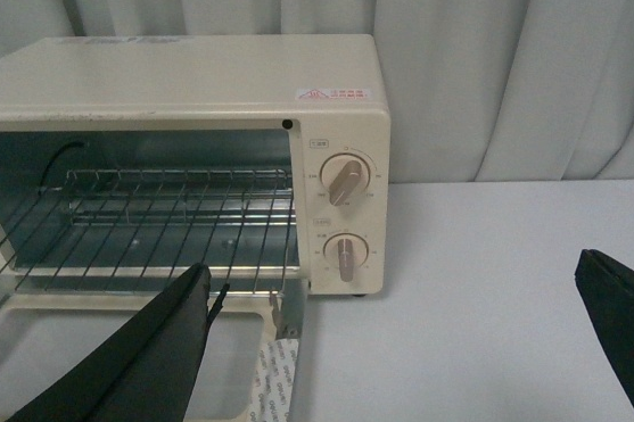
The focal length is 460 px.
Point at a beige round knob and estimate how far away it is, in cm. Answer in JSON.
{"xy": [344, 173], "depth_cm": 32.7}
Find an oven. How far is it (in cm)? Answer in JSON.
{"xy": [137, 159], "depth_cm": 52.5}
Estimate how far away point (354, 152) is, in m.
0.322
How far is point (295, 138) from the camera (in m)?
0.319
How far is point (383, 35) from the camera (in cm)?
48.0
